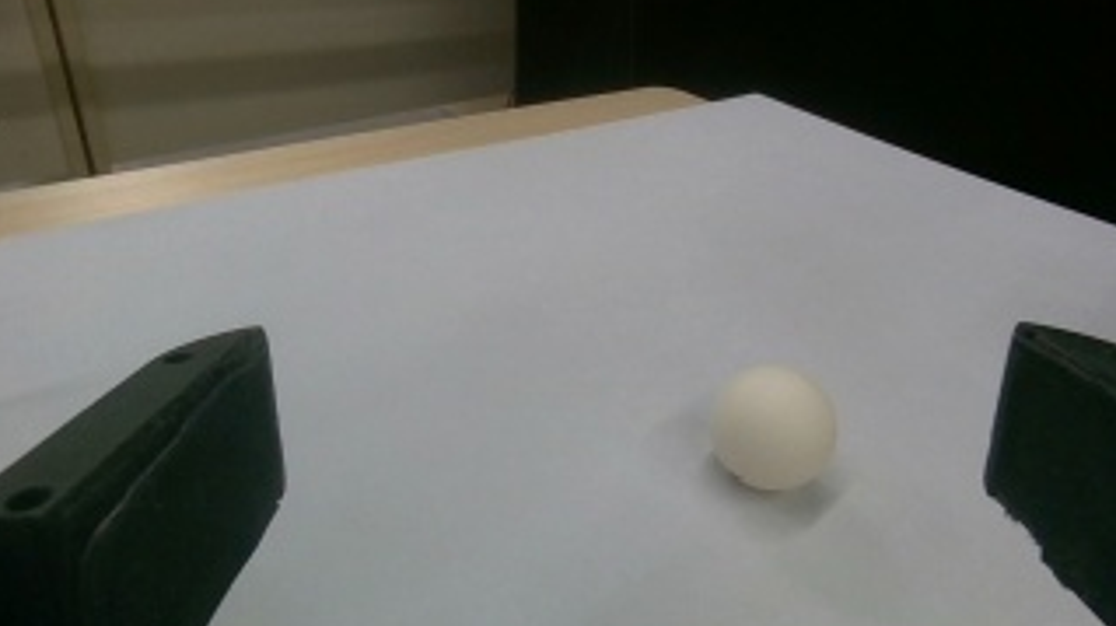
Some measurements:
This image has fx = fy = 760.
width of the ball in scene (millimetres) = 38
